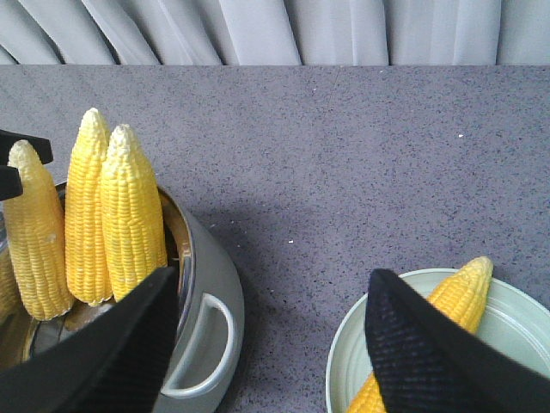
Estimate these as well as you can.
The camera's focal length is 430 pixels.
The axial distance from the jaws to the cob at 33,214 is 230 millimeters.
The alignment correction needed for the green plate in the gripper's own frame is 196 millimeters to the right and 154 millimeters down.
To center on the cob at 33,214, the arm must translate left.
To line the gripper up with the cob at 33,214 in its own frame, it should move 199 millimeters to the left and 74 millimeters down.
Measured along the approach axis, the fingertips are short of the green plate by 182 millimeters.
